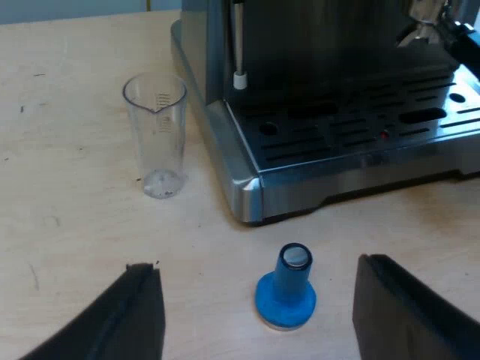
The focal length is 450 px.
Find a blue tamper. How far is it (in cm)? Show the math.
Pixel: (286, 290)
Edges: (256, 286), (312, 286)
Span in the image = 312 − 256 = 56 px
True span ≈ 4.6 cm
Depth = focal length × true span / span in the image = 450 × 4.6 / 56 = 37.0 cm
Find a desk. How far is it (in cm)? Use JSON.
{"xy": [67, 226], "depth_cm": 42.1}
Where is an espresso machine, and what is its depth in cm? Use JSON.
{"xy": [337, 157], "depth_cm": 42.7}
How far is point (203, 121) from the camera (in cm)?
47.5
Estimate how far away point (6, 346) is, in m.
0.34
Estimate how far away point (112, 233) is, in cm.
41.9
